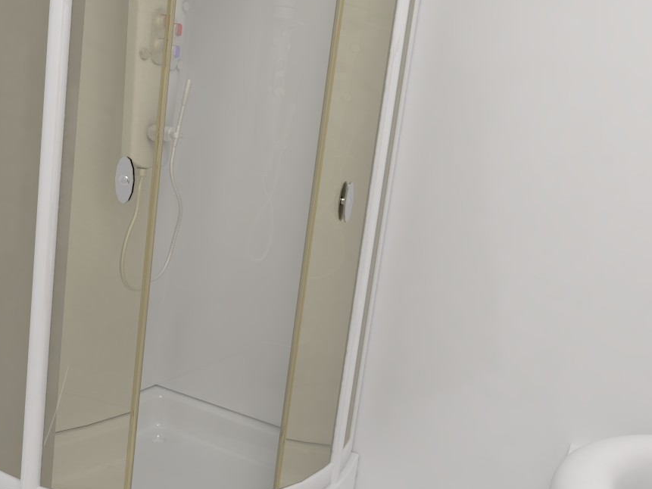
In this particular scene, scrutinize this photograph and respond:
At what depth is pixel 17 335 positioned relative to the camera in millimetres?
1690

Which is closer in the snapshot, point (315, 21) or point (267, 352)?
point (315, 21)

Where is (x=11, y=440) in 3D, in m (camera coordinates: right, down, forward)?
(-0.81, 0.51, 1.73)

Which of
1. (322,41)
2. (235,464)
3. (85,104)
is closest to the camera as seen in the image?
(85,104)

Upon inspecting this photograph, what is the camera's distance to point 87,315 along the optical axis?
163cm

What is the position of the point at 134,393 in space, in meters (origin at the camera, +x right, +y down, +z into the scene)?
(-0.47, 0.37, 1.65)

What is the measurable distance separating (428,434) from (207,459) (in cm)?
80

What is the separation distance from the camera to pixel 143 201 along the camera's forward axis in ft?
5.19

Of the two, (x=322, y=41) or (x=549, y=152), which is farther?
(x=322, y=41)

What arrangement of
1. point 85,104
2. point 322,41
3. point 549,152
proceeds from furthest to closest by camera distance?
point 322,41 → point 549,152 → point 85,104

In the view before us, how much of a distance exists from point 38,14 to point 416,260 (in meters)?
1.27

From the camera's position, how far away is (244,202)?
241 centimetres

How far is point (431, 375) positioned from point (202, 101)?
4.14ft

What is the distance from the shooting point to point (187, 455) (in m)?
2.39

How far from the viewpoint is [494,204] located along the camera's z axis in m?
2.03

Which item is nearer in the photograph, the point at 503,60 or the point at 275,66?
the point at 503,60

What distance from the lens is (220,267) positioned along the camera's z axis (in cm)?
247

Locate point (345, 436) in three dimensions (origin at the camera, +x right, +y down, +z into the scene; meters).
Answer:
(0.06, 0.62, 2.17)

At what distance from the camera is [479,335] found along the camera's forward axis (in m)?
2.08

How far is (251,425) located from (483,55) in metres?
1.48

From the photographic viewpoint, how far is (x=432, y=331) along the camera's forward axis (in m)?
2.15

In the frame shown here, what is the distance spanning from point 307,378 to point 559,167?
94cm

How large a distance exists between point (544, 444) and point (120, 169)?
1.45m
